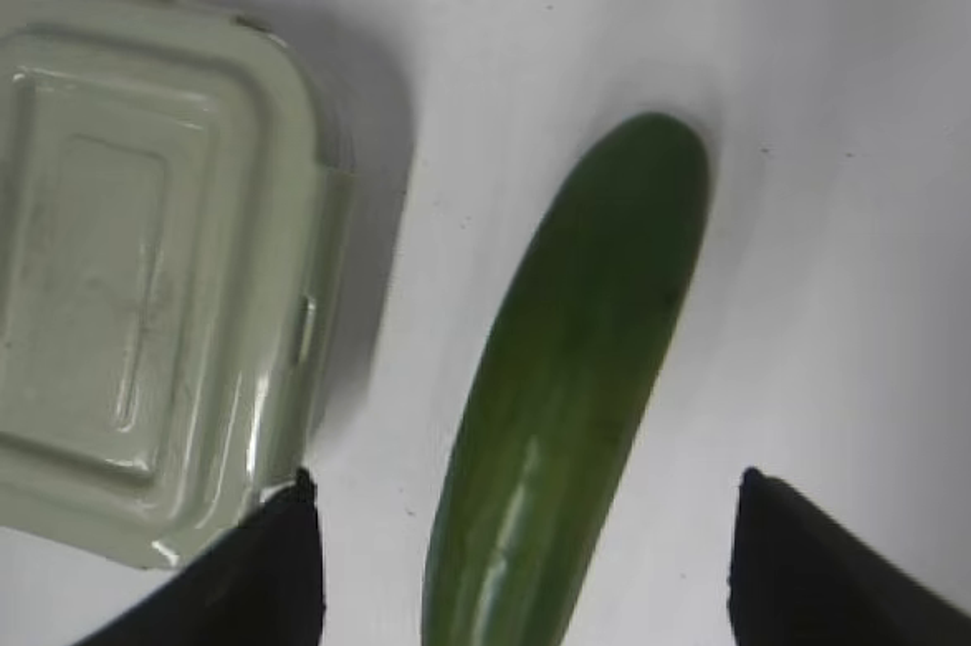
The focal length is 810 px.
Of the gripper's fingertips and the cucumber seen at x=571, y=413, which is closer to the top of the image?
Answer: the cucumber seen at x=571, y=413
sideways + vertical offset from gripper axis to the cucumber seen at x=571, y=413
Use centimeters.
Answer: right: 1.4 / down: 2.9
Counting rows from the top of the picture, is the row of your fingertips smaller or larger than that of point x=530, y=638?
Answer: smaller
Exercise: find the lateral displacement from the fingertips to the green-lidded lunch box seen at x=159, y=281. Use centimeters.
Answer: left: 9.6
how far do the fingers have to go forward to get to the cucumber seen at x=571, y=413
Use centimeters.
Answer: 9.5
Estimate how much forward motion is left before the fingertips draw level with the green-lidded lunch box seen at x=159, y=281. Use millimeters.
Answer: 112
